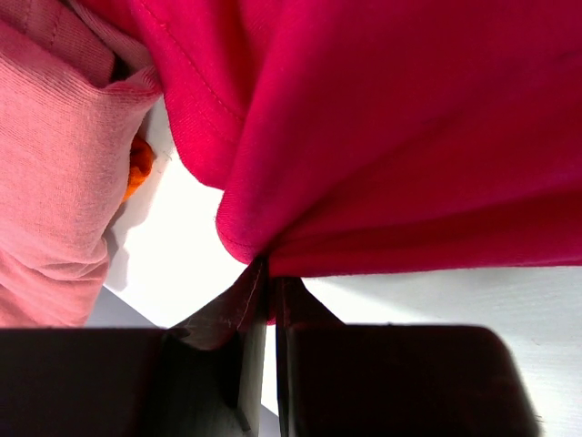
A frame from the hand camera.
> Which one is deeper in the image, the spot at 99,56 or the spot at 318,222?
the spot at 318,222
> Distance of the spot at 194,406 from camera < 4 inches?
yes
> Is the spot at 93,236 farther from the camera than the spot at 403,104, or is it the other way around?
the spot at 93,236
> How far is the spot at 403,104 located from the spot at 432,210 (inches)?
about 1.3 inches
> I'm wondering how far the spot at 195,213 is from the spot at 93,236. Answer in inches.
about 1.7 inches
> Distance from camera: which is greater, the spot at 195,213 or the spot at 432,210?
the spot at 195,213
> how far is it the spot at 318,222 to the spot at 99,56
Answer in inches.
about 3.0 inches
